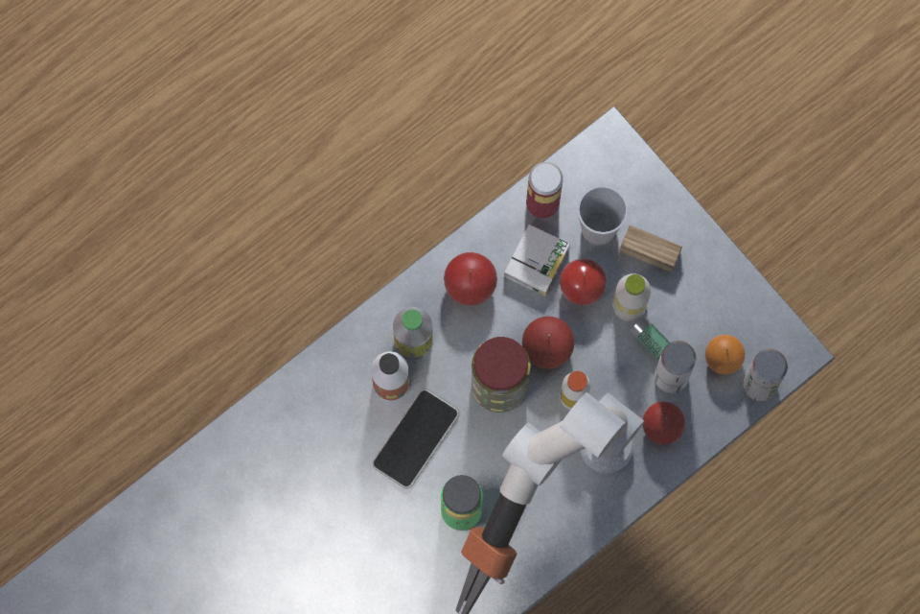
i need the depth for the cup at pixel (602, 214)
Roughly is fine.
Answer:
4.1 m
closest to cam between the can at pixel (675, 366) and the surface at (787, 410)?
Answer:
the can at pixel (675, 366)
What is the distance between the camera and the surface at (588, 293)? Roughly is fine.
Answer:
4.0 m
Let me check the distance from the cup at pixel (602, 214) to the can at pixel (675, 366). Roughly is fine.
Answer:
0.3 m
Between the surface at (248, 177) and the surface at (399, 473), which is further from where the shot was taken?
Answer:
the surface at (248, 177)
